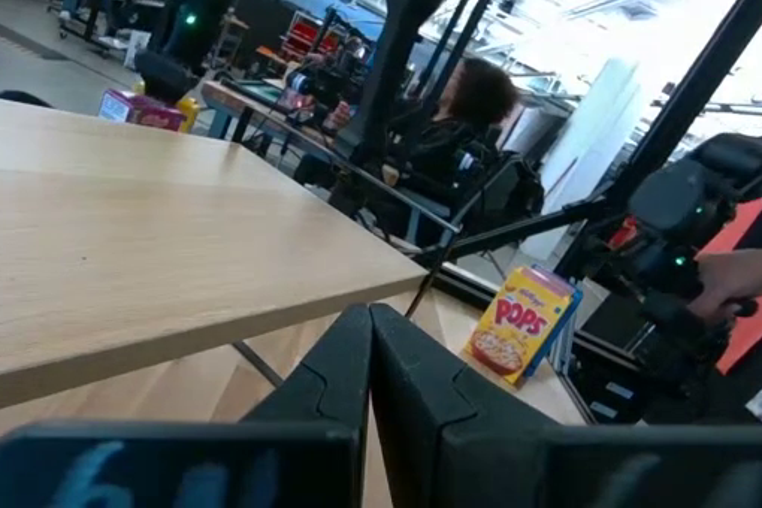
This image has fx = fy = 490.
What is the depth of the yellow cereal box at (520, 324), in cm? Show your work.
True size ≈ 13.9 cm
Edges: (491, 368), (552, 276)
Size in pixels = √((552 - 491)² + (368 - 276)²) = 110 px
Distance from the camera = focal length × true size / size in pixels = 490 × 13.9 / 110 = 61.9 cm
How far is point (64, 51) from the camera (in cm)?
485.9
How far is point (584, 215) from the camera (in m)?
0.741
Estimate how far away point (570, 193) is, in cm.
494.8
